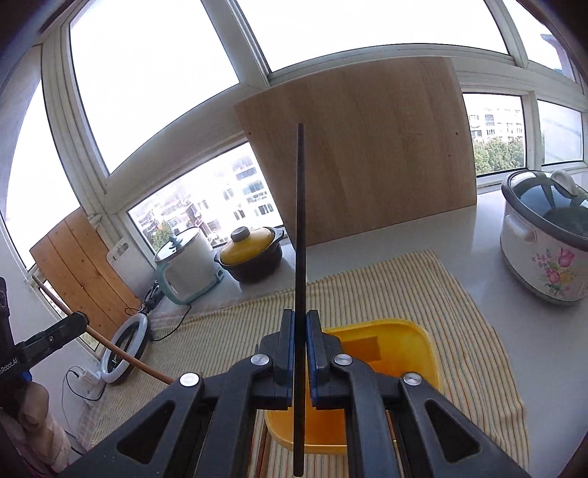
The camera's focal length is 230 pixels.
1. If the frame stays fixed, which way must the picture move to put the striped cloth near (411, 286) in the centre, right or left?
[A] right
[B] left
[B]
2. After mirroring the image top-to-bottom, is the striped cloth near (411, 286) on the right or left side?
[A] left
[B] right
[B]
